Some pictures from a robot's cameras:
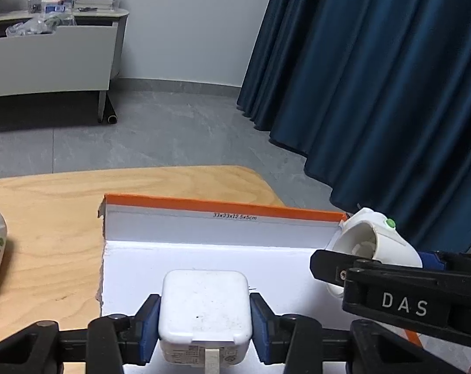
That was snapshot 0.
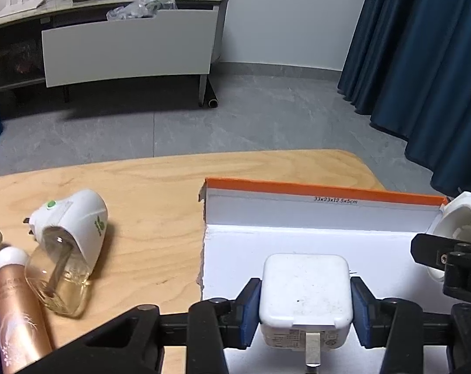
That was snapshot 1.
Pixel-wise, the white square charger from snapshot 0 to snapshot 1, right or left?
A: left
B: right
B
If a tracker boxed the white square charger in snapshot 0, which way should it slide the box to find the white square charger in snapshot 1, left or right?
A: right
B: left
A
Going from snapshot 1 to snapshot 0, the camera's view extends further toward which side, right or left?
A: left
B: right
B
